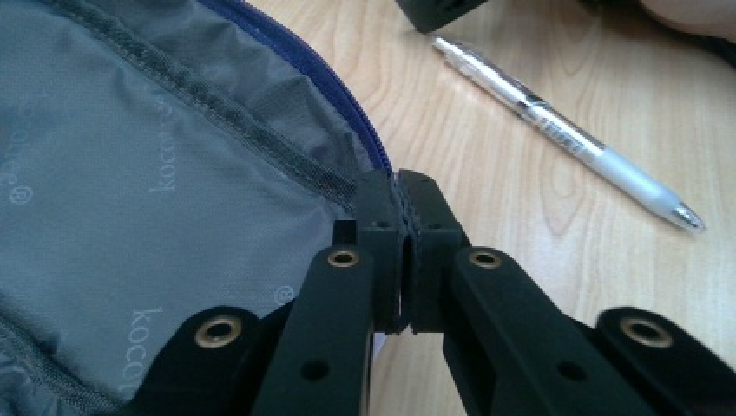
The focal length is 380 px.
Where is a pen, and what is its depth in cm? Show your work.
Location: (570, 134)
Edge pixels: (433, 38), (701, 230)
Span in pixels = sqrt((701 - 433)**2 + (230 - 38)**2) = 330 px
True span ~ 14.9 cm
Depth = focal length * true span / span in pixels = 380 * 14.9 / 330 = 17.2 cm
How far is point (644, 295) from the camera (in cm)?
15.3
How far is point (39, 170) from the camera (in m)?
0.13
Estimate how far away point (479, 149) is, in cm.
17.2
